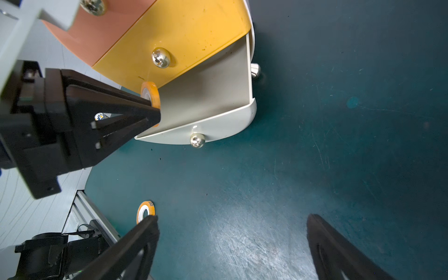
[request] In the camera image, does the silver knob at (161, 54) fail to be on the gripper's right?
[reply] yes
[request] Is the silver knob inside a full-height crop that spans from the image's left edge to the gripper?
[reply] yes
